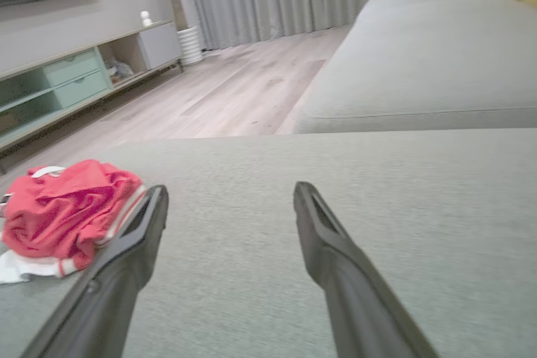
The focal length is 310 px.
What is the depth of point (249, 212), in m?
0.284
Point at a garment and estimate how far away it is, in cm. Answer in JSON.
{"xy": [64, 208], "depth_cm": 31.7}
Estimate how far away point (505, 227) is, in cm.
20.1
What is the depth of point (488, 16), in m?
0.777
